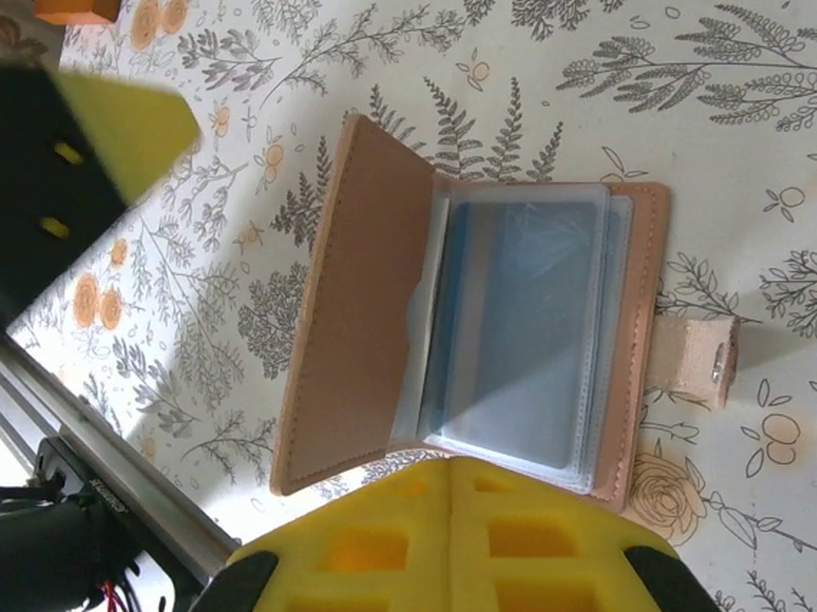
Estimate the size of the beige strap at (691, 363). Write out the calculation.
Physical span ≈ 2.2 cm
Edge pixels: (687, 394), (699, 321)
Span in pixels = sqrt((699 - 687)^2 + (394 - 321)^2) = 74 px
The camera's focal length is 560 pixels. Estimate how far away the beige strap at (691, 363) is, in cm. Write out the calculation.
Depth = focal length * physical span / span in pixels = 560 * 2.2 / 74 = 16.6 cm
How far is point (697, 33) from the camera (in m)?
0.174
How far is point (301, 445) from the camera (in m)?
0.148
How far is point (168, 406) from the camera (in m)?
0.329
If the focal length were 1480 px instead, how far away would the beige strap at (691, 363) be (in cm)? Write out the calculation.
Depth = focal length * physical span / span in pixels = 1480 * 2.2 / 74 = 44.0 cm
